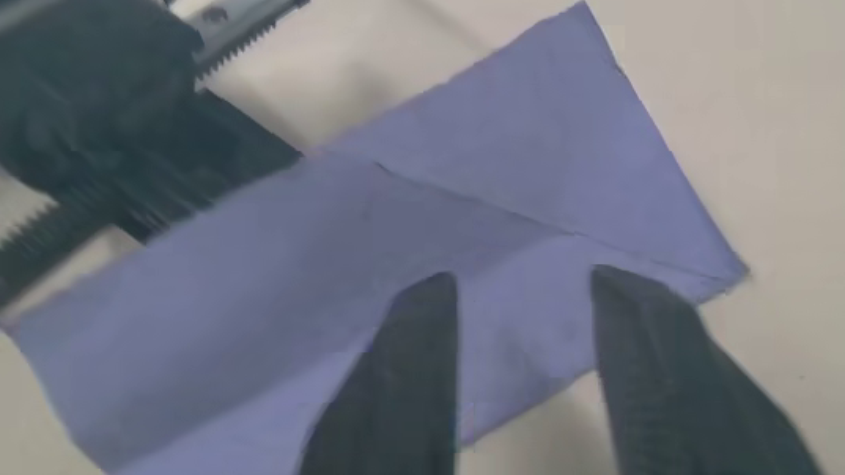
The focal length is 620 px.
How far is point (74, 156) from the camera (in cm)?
12.4
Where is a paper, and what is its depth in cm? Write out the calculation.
Position in the image: (192, 364)
Edges: (102, 466), (661, 142)
Size in pixels = √((661 - 102)² + (466 - 142)²) = 646 px
Physical size ≈ 14.1 cm
Distance from the camera = focal length · physical size / size in pixels = 620 · 14.1 / 646 = 13.5 cm
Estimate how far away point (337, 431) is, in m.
0.065
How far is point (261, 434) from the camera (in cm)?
12.6
